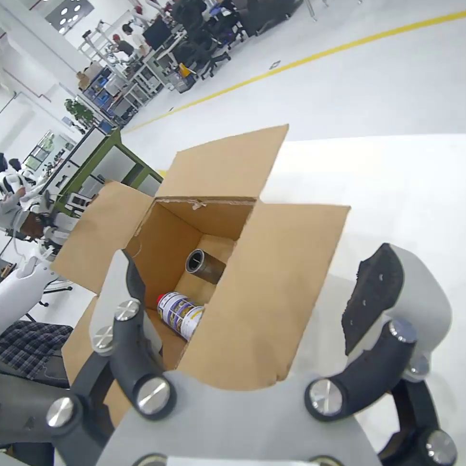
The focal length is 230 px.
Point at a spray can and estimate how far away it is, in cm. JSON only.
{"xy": [180, 315], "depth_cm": 41.0}
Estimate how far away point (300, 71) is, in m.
2.142
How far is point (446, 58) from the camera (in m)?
1.208
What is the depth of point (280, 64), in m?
2.470
